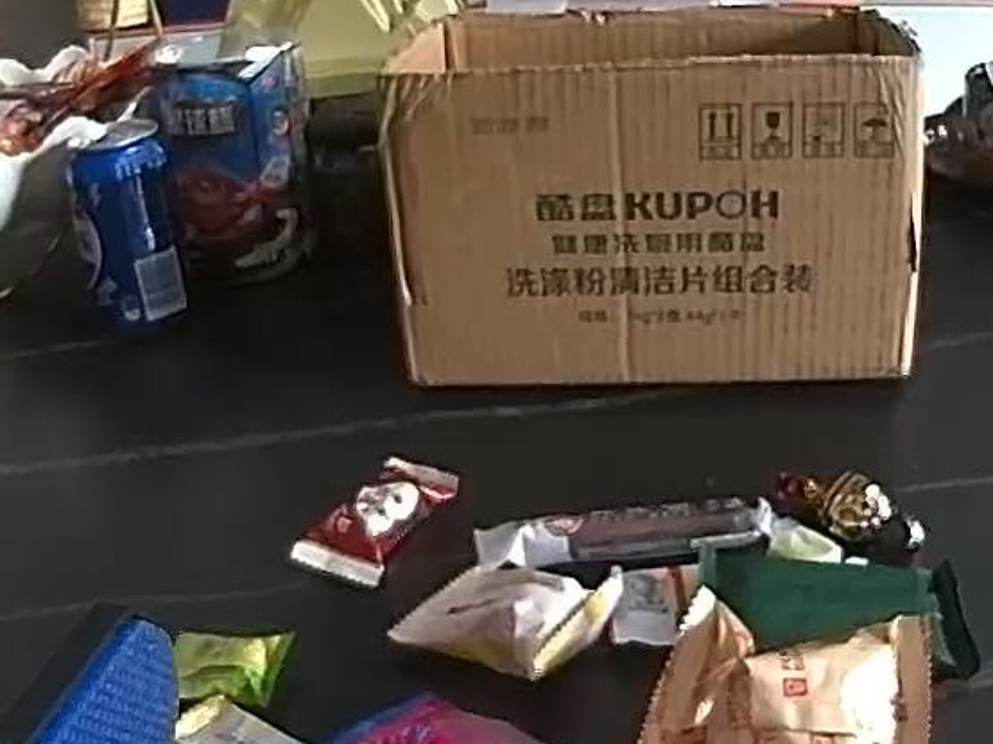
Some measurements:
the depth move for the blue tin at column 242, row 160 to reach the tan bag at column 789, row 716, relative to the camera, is closer
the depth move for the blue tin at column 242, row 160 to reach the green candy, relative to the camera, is closer
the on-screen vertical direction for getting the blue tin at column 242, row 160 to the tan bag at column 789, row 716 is down
